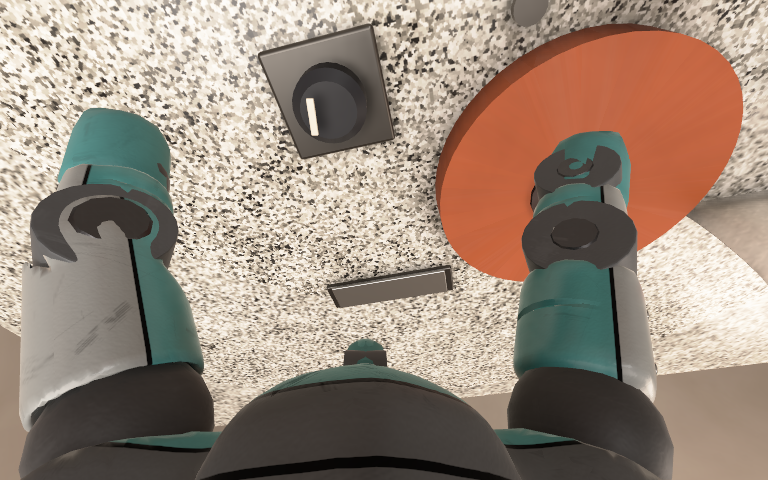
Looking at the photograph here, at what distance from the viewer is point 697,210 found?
1.237 ft

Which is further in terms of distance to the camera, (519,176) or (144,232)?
(519,176)

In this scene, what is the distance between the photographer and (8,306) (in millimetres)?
484

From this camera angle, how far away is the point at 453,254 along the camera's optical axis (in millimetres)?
436

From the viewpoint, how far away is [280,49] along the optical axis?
0.266 metres

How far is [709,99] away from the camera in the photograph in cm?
27.4

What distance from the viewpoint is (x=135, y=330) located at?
5.4cm

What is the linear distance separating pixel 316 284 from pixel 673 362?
730mm

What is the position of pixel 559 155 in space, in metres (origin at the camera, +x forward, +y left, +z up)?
(0.095, -0.052, 0.025)

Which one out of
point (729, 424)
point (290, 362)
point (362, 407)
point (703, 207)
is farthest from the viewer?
point (729, 424)

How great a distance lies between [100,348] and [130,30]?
323 mm

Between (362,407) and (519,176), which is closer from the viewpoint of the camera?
(362,407)

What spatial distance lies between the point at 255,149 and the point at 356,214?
0.130m

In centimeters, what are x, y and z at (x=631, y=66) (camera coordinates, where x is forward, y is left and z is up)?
(25.5, -19.6, 13.7)

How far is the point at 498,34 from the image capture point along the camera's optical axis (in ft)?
0.882

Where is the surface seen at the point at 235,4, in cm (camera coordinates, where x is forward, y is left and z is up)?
(25.1, 11.5, 18.3)

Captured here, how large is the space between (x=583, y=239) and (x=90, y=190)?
0.346 ft

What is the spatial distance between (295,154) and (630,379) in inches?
13.01

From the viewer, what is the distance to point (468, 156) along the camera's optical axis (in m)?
0.303

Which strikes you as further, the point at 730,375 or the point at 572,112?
the point at 730,375

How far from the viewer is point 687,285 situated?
0.492 metres

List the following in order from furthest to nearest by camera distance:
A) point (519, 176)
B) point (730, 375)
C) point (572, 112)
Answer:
point (730, 375) > point (519, 176) > point (572, 112)

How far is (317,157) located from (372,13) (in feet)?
0.452
